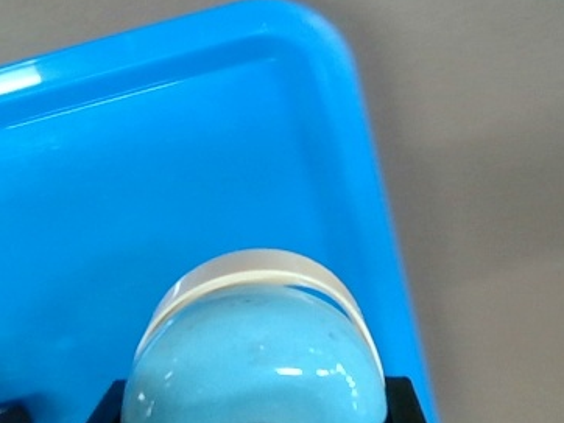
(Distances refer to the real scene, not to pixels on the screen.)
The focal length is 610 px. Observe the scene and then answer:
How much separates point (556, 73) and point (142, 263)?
0.686ft

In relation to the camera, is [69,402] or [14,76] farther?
[69,402]

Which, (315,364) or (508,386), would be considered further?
(508,386)

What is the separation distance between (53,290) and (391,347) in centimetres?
16.1

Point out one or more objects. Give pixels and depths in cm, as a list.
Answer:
- tray (109, 198): 28.0 cm
- pale blue bell (253, 388): 11.8 cm

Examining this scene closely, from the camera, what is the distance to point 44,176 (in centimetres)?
27.7

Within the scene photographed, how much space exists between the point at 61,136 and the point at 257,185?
91mm

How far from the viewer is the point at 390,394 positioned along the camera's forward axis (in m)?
0.14

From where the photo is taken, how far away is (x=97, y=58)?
0.23 m

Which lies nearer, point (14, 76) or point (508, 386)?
point (14, 76)

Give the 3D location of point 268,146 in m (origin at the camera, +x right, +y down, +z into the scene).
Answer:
(-0.006, -0.029, 0.272)

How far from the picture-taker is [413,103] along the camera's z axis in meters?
0.27

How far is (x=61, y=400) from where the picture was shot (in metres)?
0.31

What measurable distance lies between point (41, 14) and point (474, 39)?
19.0 centimetres

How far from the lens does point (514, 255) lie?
0.941 feet

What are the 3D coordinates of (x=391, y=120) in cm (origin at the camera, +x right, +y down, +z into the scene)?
(5.0, -4.1, 27.1)

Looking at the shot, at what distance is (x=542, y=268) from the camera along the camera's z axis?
0.946ft

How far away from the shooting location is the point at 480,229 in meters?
0.28
